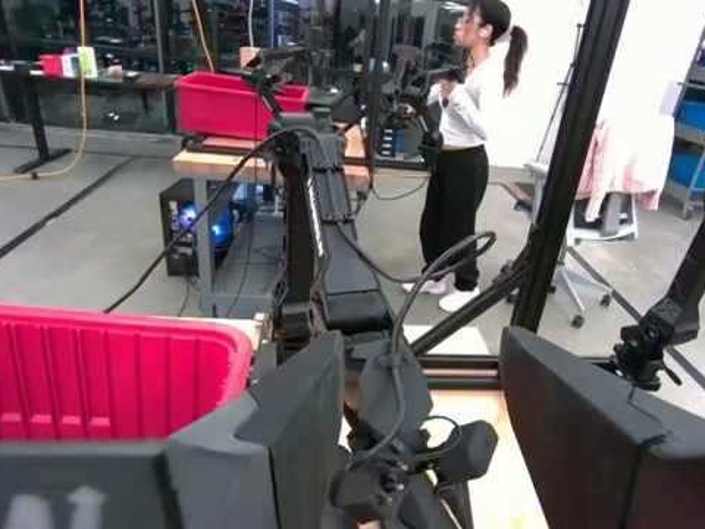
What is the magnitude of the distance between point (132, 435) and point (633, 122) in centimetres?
251.1

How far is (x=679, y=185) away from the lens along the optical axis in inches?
195.11

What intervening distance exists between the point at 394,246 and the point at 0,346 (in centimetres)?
287.4

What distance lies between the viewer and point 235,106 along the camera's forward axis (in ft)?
6.819

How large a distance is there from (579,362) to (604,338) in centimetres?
279.6

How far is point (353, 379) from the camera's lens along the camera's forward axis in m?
0.406

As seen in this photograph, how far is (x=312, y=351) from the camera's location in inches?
3.62

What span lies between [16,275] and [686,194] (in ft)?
19.042

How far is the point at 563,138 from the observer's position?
2.054 ft

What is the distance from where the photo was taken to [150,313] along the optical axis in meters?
2.336

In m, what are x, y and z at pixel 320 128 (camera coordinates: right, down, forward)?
(-0.038, -0.167, 0.592)

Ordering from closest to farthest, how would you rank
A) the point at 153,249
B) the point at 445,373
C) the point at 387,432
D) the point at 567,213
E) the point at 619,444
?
1. the point at 619,444
2. the point at 387,432
3. the point at 567,213
4. the point at 445,373
5. the point at 153,249

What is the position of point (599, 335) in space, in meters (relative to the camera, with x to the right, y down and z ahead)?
(1.371, 0.394, 2.534)

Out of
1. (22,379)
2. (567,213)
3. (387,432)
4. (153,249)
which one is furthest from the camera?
(153,249)

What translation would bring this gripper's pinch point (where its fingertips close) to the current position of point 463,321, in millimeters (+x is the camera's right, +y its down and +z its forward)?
(157, 68, 625)

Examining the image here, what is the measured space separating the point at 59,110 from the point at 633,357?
201.86 inches

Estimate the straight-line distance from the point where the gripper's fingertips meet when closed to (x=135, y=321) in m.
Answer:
0.505

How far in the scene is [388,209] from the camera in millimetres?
3907

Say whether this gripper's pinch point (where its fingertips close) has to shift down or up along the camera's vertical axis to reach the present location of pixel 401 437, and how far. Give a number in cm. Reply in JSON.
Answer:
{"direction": "down", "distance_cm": 12.7}

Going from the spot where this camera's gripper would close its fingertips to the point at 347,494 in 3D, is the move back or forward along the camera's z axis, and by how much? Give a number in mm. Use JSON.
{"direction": "forward", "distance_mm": 299}

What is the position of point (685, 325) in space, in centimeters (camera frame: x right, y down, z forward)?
(53.4, 9.8, 72.3)

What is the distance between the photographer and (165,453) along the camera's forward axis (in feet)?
0.116

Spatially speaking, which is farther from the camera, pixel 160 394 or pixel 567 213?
pixel 567 213

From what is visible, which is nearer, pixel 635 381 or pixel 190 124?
pixel 635 381

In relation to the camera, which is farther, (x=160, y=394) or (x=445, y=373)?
(x=445, y=373)

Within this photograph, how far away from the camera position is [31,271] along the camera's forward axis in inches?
101.89

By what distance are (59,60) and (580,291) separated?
12.783ft
